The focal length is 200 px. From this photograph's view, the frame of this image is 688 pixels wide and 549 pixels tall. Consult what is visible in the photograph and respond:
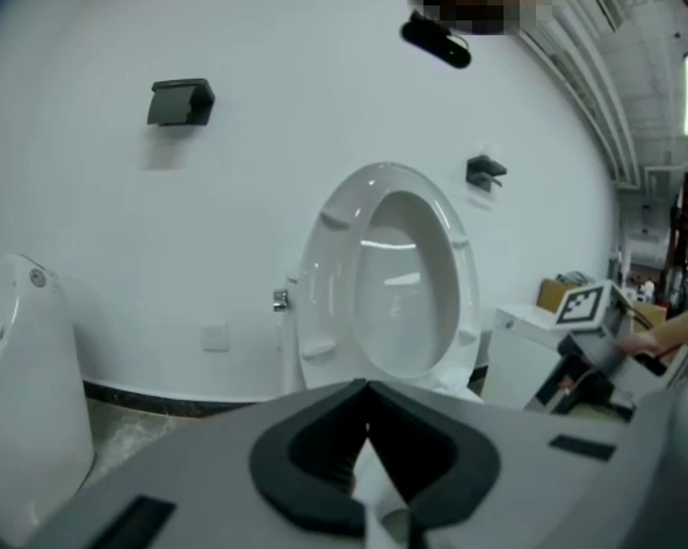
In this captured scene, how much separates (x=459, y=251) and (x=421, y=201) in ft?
0.405

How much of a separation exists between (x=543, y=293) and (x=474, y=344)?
1268 millimetres

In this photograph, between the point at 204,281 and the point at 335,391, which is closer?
the point at 335,391

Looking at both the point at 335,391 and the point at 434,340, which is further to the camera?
the point at 434,340

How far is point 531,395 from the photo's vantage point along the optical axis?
533 millimetres

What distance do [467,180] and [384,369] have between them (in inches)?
33.98

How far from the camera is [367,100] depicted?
60.0 cm

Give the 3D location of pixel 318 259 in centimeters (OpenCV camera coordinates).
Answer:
(-3.6, -2.1, 28.6)

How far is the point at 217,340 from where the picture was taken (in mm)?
583

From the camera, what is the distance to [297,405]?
7.7cm

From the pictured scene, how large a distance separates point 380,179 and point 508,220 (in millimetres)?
951

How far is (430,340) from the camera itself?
353 mm

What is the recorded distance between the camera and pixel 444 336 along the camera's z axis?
1.114ft

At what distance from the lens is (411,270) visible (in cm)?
38.0

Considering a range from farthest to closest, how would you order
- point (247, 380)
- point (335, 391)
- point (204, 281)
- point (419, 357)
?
1. point (247, 380)
2. point (204, 281)
3. point (419, 357)
4. point (335, 391)

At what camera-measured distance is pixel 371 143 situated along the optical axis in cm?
63.0

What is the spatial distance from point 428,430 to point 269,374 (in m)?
0.706

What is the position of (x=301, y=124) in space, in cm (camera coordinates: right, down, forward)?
(-13.8, -47.1, 56.5)

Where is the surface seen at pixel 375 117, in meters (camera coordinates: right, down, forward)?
(0.098, -0.552, 0.618)

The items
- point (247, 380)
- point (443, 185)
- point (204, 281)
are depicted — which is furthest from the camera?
point (443, 185)

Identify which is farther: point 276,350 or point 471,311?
point 276,350

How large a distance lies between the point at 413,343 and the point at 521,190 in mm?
1167

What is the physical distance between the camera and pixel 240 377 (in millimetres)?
612
